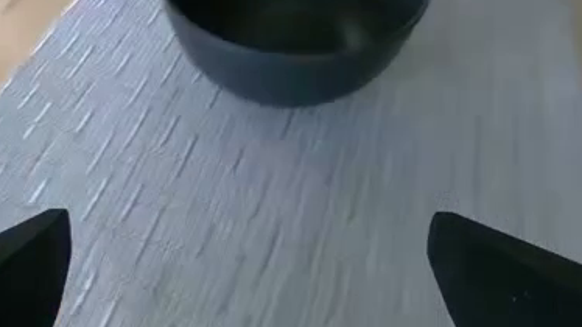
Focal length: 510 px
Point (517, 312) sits 8.8 centimetres from the camera.
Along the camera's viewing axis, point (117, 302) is 23.7 centimetres out.
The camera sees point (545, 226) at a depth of 29.0 centimetres.
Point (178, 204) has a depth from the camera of 27.3 centimetres.
